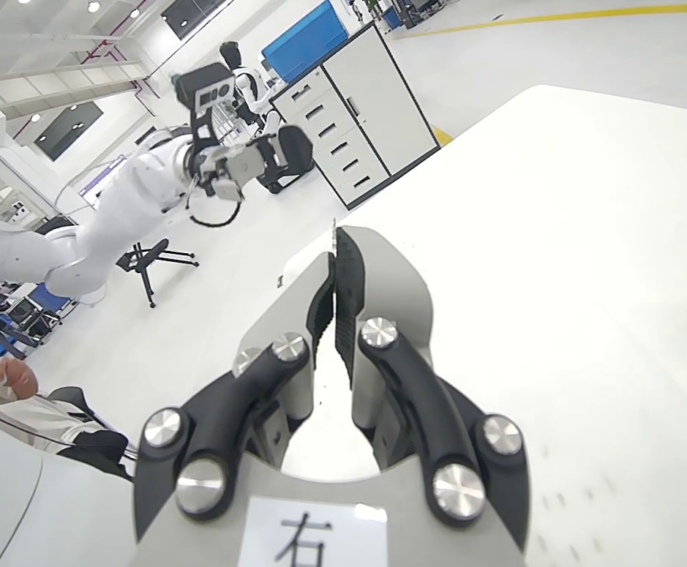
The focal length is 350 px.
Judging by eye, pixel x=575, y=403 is 0.26 metres from the camera.
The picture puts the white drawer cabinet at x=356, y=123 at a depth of 2.15 metres.
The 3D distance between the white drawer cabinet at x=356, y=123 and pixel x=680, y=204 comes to 2.08 metres.
